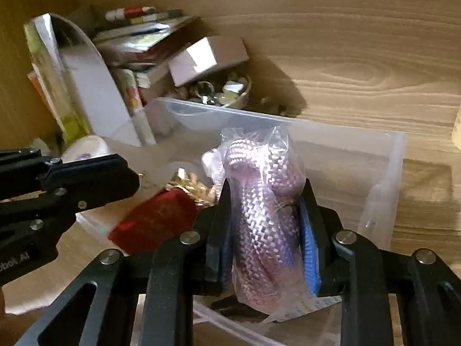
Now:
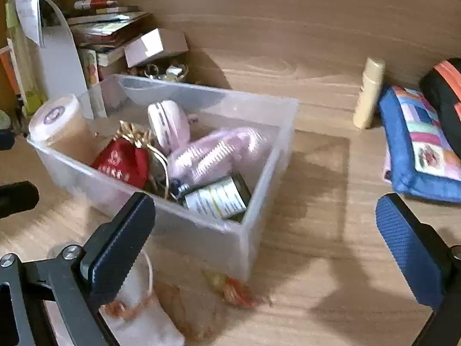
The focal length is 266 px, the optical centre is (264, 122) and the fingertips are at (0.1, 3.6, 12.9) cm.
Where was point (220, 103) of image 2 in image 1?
[299, 136]
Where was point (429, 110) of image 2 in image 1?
out of view
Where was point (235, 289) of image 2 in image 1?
out of view
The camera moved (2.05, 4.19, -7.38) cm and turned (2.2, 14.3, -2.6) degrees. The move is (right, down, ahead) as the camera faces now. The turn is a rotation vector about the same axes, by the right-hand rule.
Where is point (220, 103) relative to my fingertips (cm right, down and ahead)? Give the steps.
In image 1: (299, 136)
Lens distortion: small
With the camera's turn undone = (299, 136) rotated by (-2.2, -14.3, 2.6) degrees = (231, 146)
Shift in y = 146 - 103 = 43 px
Pixels from centre = 146 - 122 = 24 px
Depth = (focal length · move down - pixels from centre · move ahead) / shift = (266 · 4.19 - 24 · (-7.38)) / 43 = (1114.54 - (-177.12)) / 43 = 1291.66 / 43 = 30.0 cm
Right of the camera = (x - centre x) · depth / focal length = (220 - 264) · 30.0 / 266 = -5.0 cm
Down from the camera = (y - centre y) · depth / focal length = (103 - 122) · 30.0 / 266 = -2.1 cm
From the fingertips = (right, down, depth) - fingertips = (-5.0, -2.1, 30.0) - (0.1, 3.6, 12.9) = (-5.1, -5.7, 17.1) cm
Would the fingertips close on that exact spot? no
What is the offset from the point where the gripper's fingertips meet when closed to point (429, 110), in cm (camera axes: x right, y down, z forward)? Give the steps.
In image 1: out of view, so can't triangulate
Depth ≈ 29.2 cm
Right of the camera ≈ 21.0 cm
Down from the camera ≈ -1.5 cm
From the fingertips = (right, down, depth) - fingertips = (21.0, -1.5, 29.2) - (0.1, 3.6, 12.9) = (20.9, -5.1, 16.3) cm
Would the fingertips close on that exact spot? no
